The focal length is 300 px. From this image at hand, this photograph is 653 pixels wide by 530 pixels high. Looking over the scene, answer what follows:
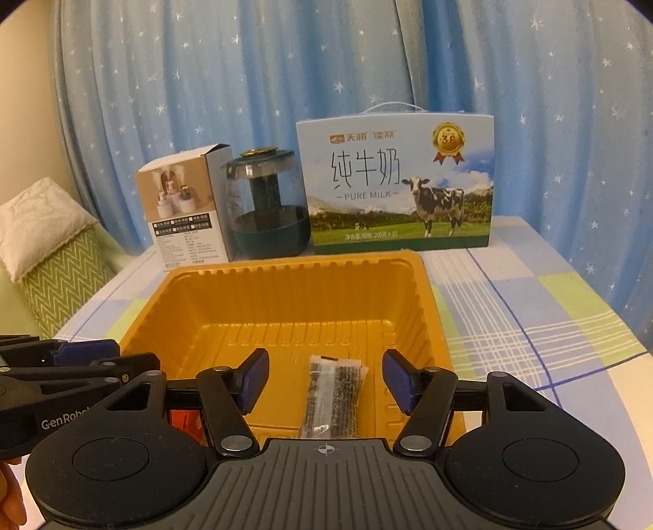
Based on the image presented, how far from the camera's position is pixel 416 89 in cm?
45.9

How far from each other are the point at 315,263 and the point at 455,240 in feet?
0.821

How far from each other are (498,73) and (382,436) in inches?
24.63

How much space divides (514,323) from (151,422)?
33.5 centimetres

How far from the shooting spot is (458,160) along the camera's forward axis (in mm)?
368

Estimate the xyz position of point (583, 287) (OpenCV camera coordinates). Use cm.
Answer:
(35.2, 0.7, 30.6)

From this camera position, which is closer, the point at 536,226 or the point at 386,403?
the point at 386,403

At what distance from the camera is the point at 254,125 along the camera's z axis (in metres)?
0.678

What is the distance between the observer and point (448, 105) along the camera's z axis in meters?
0.534

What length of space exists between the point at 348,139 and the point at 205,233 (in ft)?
0.857

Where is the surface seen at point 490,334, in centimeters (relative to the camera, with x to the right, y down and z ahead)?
(17.1, 5.4, 27.9)

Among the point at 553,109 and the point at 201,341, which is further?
the point at 553,109

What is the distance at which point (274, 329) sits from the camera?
12.69 inches

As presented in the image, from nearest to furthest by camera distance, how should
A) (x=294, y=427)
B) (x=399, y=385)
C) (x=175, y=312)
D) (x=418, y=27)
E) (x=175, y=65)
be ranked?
(x=399, y=385) < (x=294, y=427) < (x=175, y=312) < (x=418, y=27) < (x=175, y=65)

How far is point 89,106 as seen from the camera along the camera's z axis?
2.710 ft

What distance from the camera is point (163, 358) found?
0.881ft

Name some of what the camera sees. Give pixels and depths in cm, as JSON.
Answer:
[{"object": "dark packet", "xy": [333, 396], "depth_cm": 22.0}, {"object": "tray", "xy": [294, 281], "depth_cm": 30.4}]

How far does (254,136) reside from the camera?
0.694m
